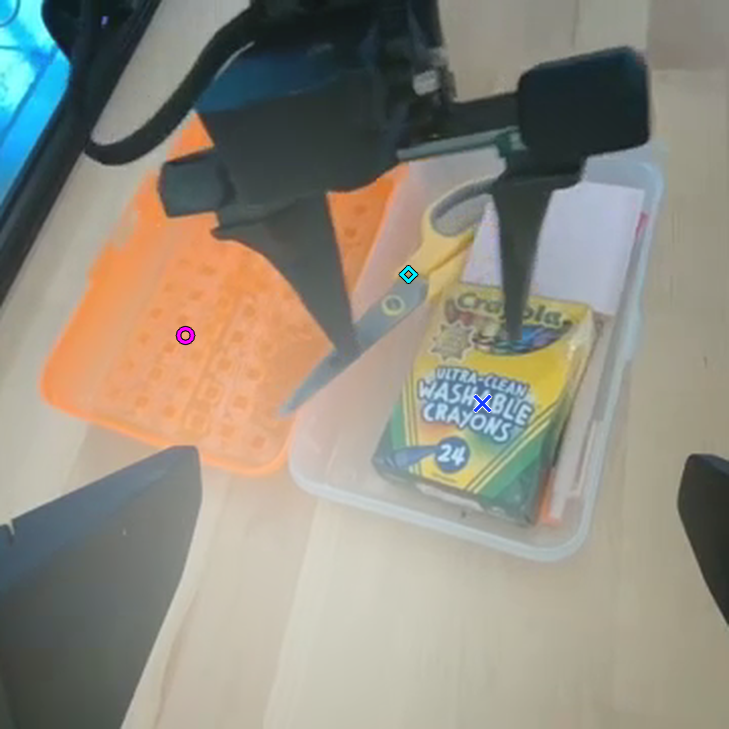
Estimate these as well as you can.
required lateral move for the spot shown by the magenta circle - left
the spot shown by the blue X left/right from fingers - 3.3cm to the right
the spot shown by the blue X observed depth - 28.5cm
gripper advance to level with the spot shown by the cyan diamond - 23.2cm
